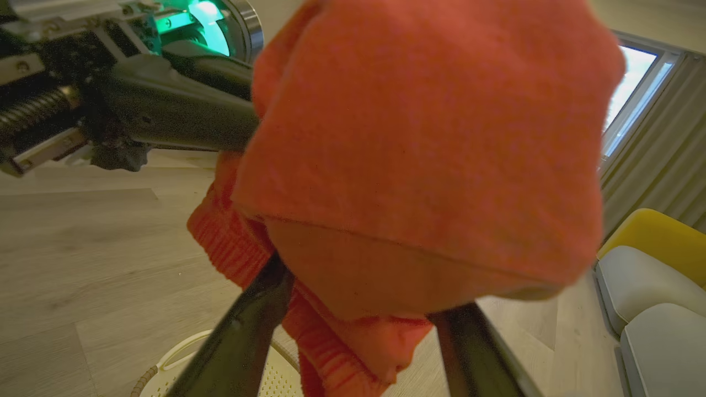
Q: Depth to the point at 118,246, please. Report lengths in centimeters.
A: 72.3 centimeters
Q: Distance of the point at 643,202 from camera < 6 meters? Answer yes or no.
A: yes
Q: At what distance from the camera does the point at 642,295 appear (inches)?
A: 50.2 inches
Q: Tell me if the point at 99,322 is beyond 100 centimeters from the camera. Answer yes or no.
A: no
